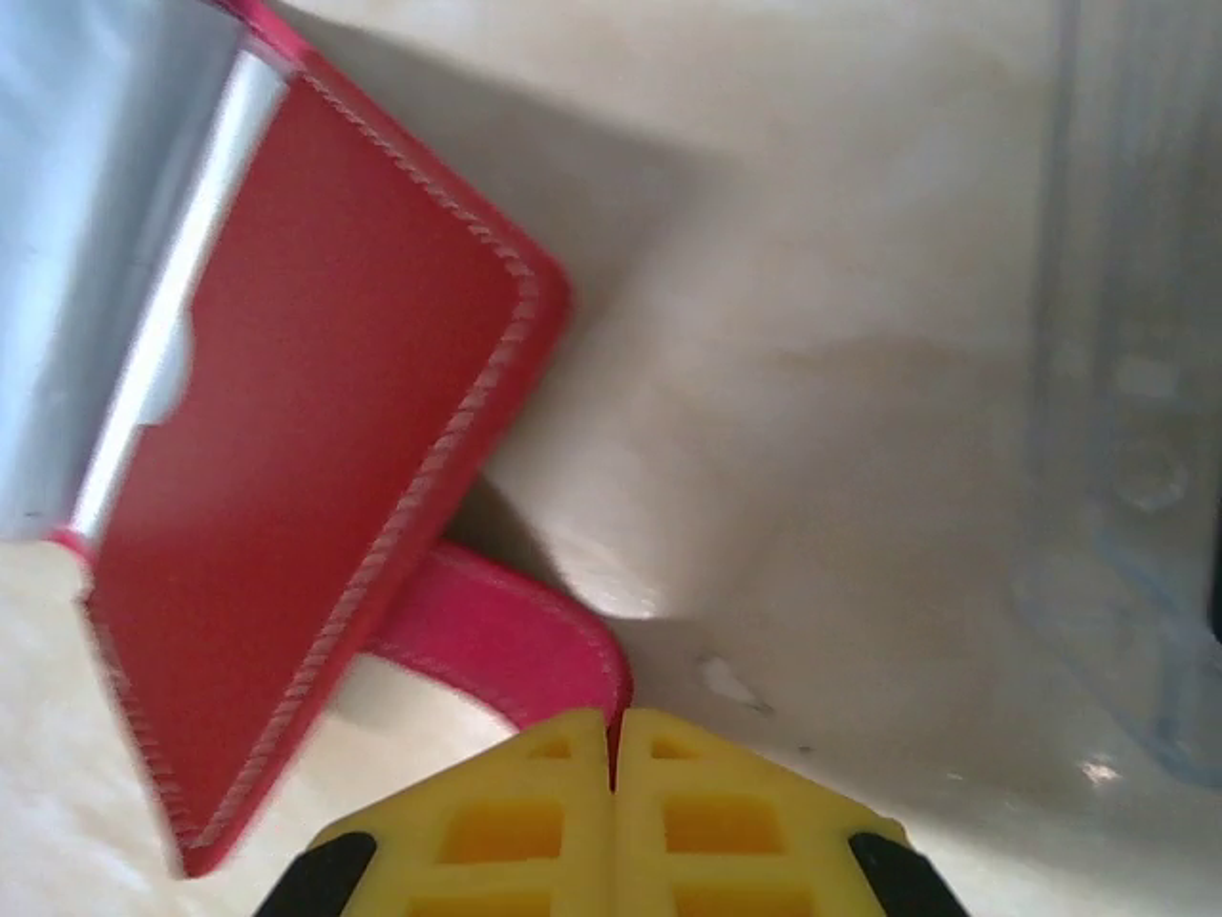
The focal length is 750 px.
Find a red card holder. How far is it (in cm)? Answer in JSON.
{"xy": [379, 316], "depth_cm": 9.5}
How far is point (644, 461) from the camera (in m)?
0.102
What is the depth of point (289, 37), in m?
0.104
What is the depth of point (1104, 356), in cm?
8.1
